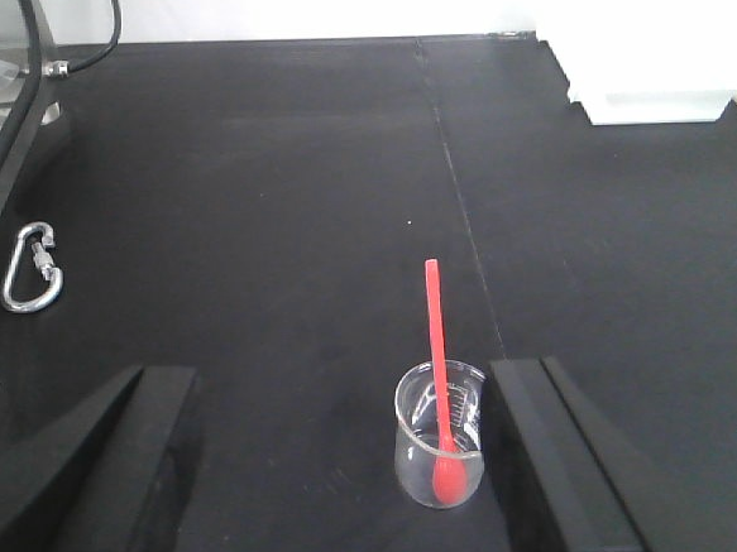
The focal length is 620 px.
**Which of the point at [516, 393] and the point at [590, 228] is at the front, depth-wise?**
point at [516, 393]

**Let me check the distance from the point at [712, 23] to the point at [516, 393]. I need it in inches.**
26.6

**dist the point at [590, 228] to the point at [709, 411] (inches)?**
7.0

